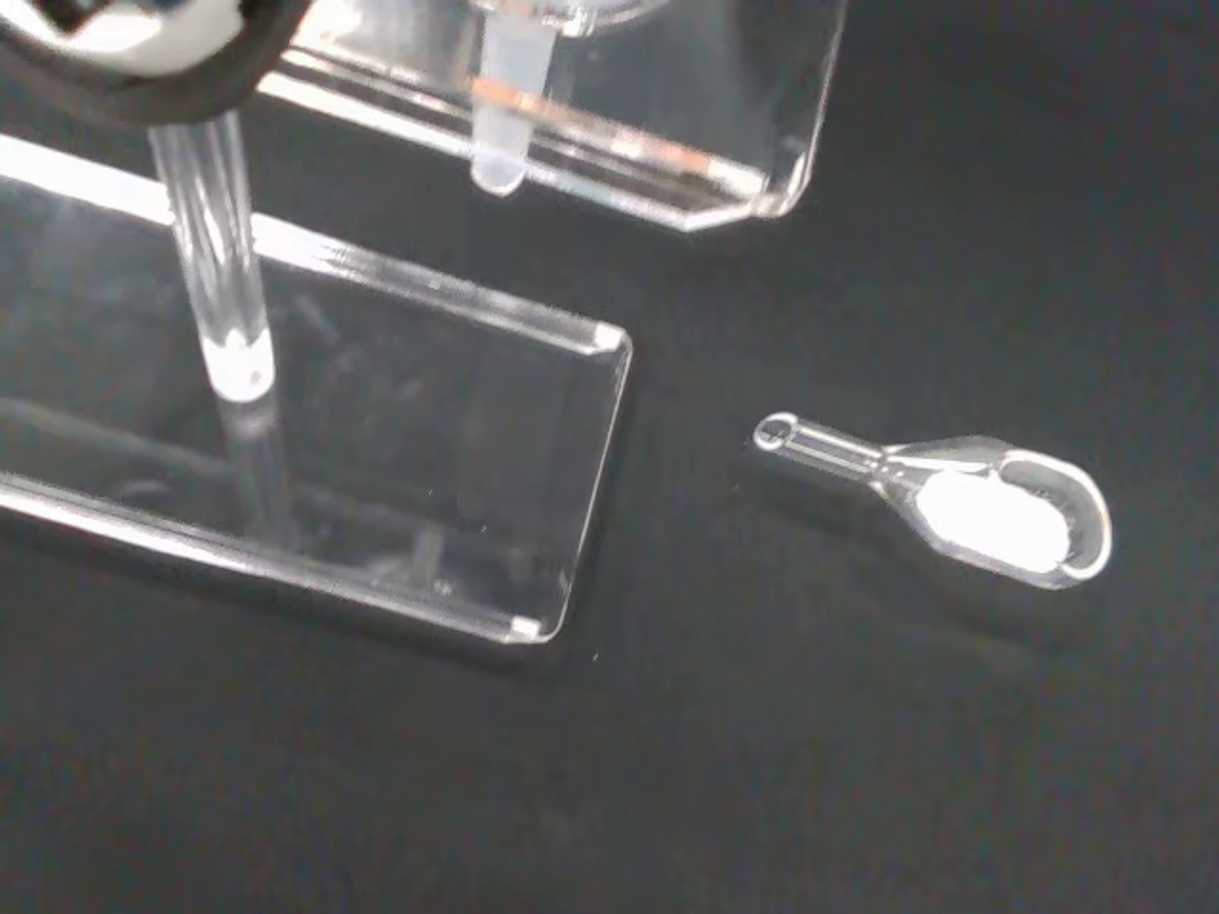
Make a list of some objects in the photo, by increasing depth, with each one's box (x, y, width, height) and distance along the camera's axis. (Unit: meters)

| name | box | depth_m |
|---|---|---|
| clear glass tube | [149, 112, 125, 292] | 0.228 |
| clear acrylic stand | [0, 116, 630, 528] | 0.314 |
| clear glass tube | [754, 413, 130, 71] | 0.339 |
| white powder | [916, 472, 154, 101] | 0.340 |
| translucent plastic microtube | [754, 413, 358, 175] | 0.342 |

